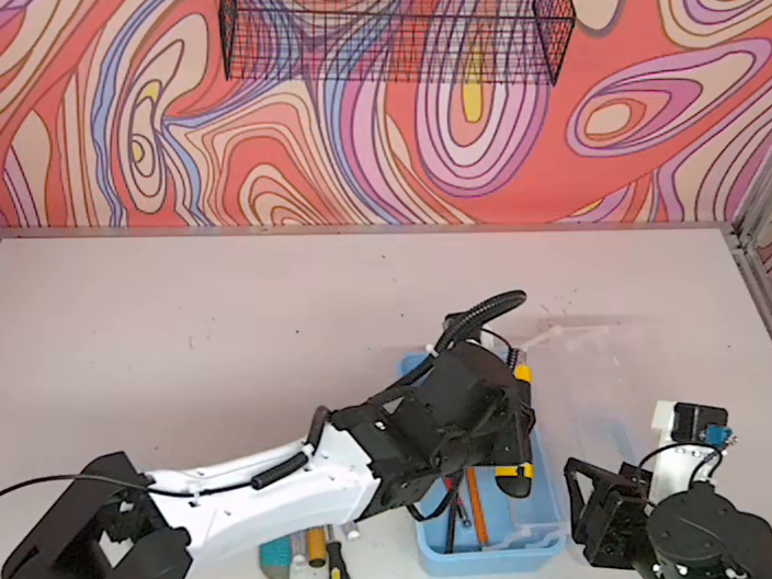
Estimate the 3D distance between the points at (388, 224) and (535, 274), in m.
0.25
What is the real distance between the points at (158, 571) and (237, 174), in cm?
82.8
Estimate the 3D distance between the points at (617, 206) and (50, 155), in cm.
86.7
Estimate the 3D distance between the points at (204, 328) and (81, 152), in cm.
32.1
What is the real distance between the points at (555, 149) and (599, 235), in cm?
18.3
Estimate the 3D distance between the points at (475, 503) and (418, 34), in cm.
59.5
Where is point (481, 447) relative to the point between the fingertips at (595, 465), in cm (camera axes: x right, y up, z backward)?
-10.1, 1.4, -0.8
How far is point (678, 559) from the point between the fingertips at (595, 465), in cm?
21.9
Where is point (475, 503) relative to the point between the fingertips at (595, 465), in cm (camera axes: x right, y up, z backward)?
-6.9, -8.8, -22.1
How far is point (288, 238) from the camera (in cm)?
127.4
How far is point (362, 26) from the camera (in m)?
1.04
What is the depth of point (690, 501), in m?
0.53
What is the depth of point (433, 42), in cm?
105.5
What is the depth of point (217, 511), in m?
0.51
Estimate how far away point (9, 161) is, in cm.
117.4
